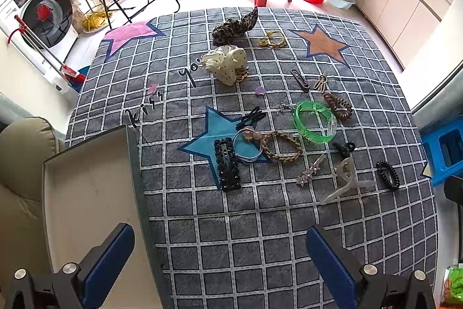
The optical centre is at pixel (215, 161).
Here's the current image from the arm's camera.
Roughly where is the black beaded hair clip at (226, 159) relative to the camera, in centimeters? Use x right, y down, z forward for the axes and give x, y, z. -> 1.1, -0.9, 29.7
